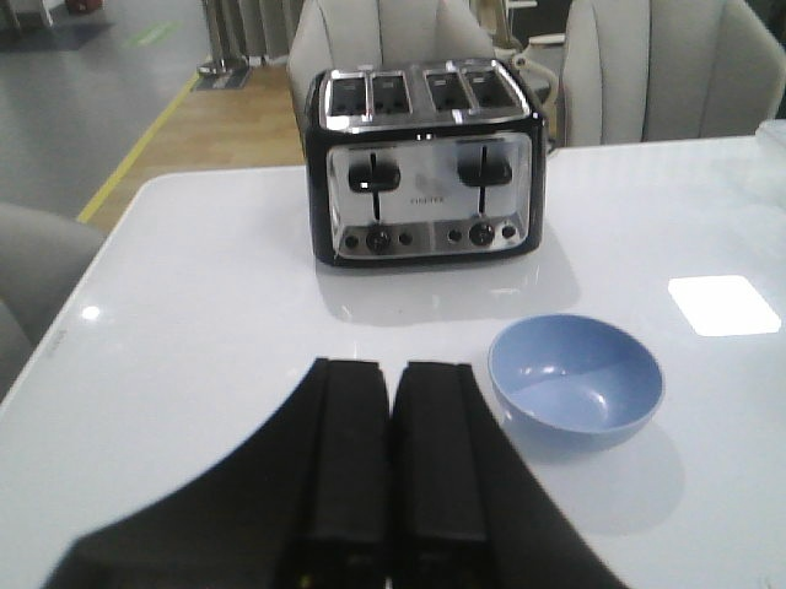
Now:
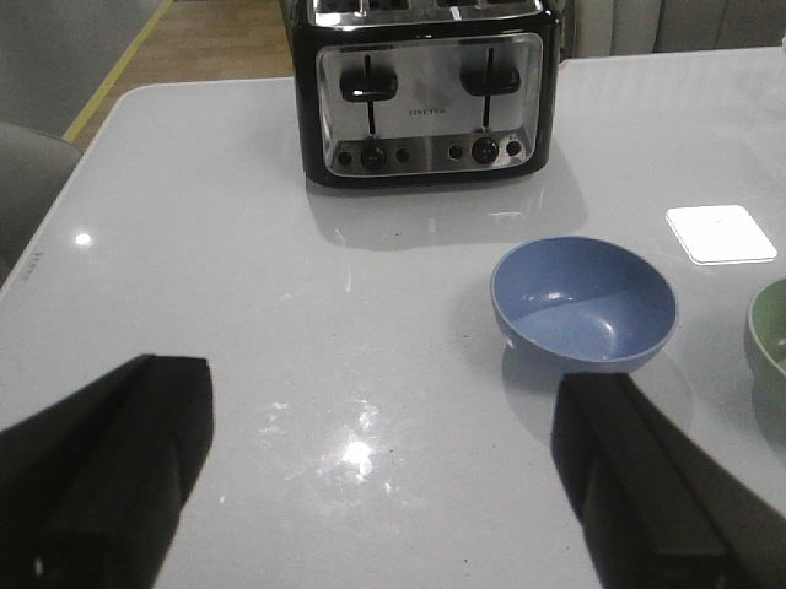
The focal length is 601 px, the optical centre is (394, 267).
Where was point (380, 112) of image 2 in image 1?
[384, 201]
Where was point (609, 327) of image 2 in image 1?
[602, 399]
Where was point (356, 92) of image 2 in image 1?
[363, 184]
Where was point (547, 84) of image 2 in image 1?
[537, 174]
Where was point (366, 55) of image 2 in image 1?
[372, 153]
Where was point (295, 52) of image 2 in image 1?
[307, 149]
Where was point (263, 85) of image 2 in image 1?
[276, 172]
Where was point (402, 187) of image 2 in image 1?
[405, 267]
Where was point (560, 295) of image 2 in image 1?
[554, 369]
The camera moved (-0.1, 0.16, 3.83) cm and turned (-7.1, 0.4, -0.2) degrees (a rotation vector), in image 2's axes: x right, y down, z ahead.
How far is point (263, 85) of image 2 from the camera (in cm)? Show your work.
Match in image 1: (276, 172)
Lens distortion: small
With the camera's turn undone = (276, 172) rotated by (7.1, -0.4, 0.2) degrees = (269, 93)
Shift in y = 93 − 85 = 8 px, too small to triangulate
Estimated depth ≈ 87.9 cm
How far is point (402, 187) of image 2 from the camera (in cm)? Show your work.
Match in image 1: (405, 267)
Lens distortion: small
With the camera's turn undone = (405, 267) rotated by (7.1, -0.4, 0.2) degrees = (401, 192)
Shift in y = 192 − 187 = 5 px, too small to triangulate
Estimated depth ≈ 66.3 cm
